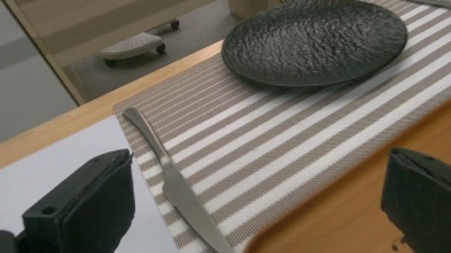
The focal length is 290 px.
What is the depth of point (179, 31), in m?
2.027
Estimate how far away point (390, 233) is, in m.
0.183
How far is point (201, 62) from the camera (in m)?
0.397
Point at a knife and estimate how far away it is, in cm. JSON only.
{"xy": [179, 192], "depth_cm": 24.2}
